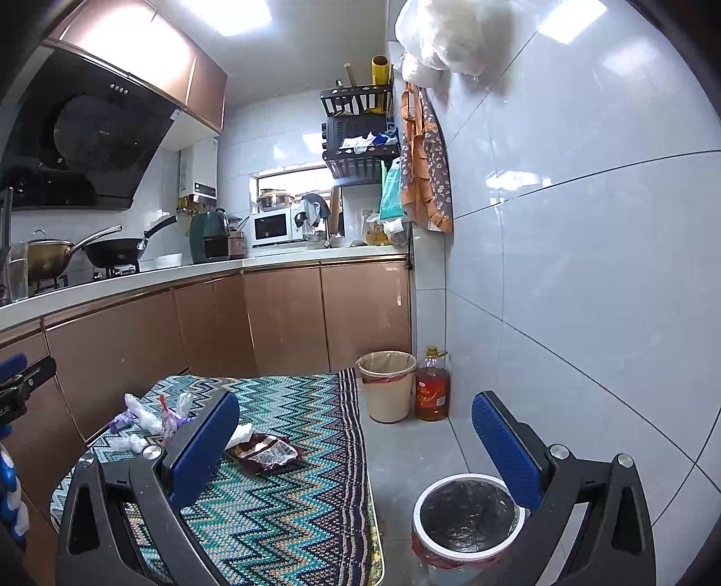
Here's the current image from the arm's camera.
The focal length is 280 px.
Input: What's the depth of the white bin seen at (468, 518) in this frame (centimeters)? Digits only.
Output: 52.1
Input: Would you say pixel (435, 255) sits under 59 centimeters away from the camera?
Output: no
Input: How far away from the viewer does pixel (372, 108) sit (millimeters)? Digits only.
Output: 1299
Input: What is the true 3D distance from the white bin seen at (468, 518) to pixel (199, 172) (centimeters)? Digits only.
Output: 227.7
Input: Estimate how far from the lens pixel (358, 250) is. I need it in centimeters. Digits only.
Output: 139.0
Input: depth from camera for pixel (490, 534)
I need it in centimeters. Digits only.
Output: 45.9
